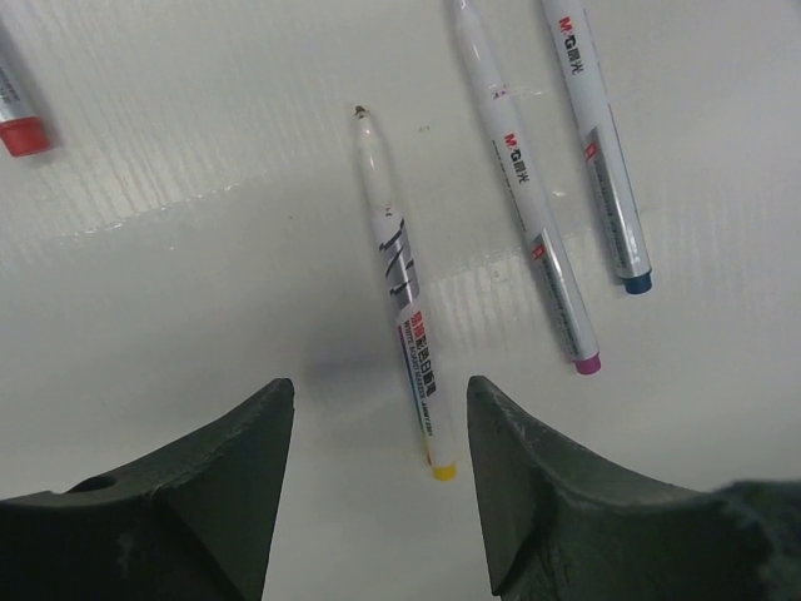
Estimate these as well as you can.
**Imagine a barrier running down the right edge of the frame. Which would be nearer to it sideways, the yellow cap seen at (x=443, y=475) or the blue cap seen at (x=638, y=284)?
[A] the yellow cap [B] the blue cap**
B

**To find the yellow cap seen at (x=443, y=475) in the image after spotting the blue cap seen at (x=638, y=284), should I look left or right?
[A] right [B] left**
B

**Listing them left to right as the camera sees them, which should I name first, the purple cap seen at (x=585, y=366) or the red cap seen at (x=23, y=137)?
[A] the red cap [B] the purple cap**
A

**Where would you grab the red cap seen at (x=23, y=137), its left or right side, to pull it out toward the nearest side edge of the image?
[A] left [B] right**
A

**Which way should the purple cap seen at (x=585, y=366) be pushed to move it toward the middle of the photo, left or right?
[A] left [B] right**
A

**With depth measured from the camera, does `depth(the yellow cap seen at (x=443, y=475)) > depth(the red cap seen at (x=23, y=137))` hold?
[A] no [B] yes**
B

